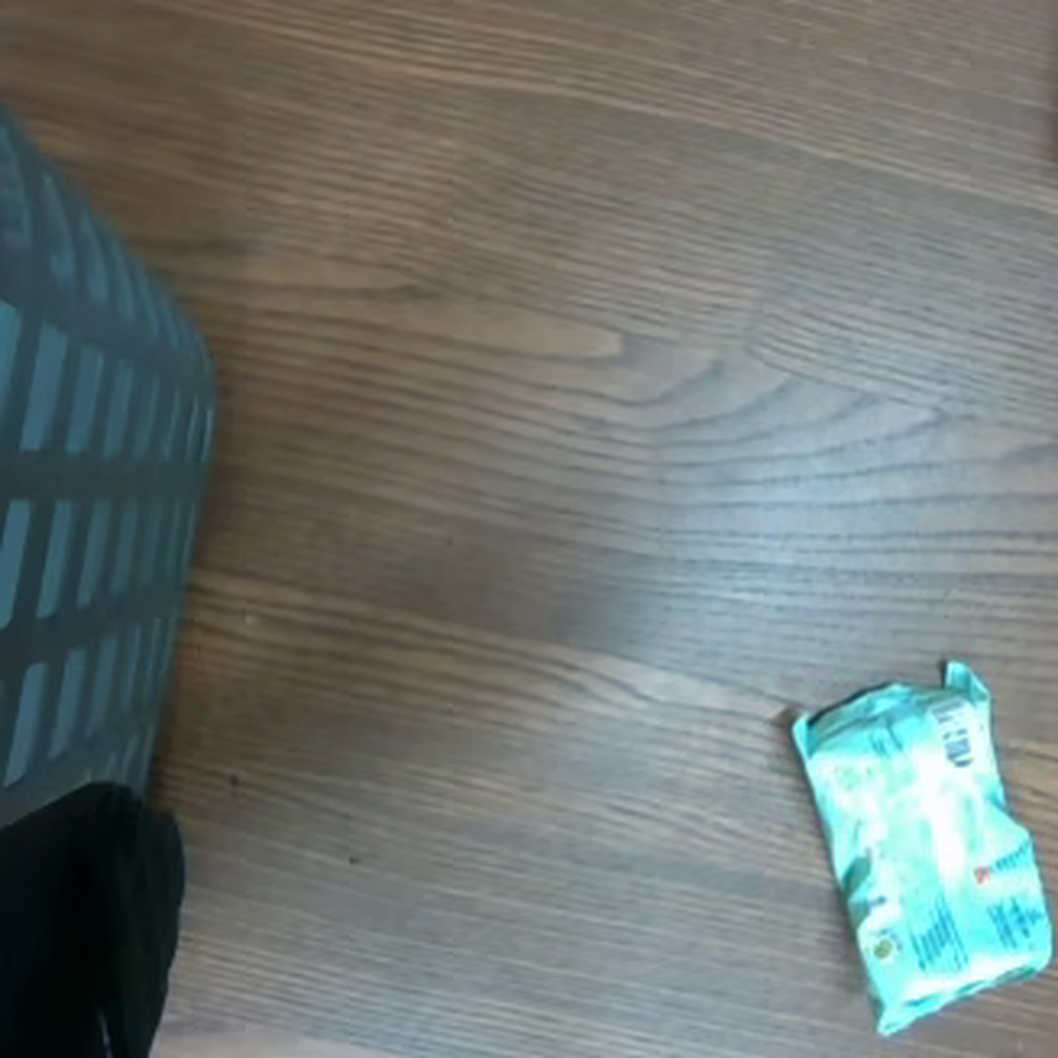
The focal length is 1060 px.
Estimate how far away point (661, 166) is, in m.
0.413
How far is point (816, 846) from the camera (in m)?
0.409
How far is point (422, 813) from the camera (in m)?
0.395
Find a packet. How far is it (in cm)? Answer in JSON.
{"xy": [930, 846], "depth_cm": 38.5}
